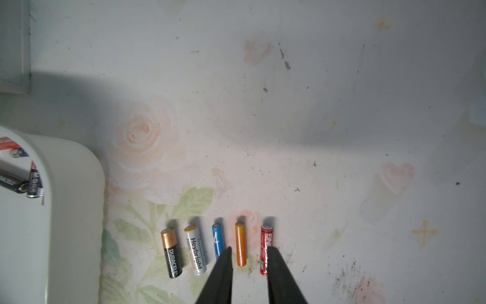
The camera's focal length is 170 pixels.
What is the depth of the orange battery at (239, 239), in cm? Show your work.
True size ≈ 4.7 cm
Opposite edges: (239, 221), (241, 266)
Apparent size = √((241 - 239)² + (266 - 221)²) = 45 px
Distance from the camera = focal length · true size / apparent size = 170 · 4.7 / 45 = 17.8 cm
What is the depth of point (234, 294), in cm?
19.6
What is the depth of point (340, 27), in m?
0.178
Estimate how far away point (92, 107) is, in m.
0.189
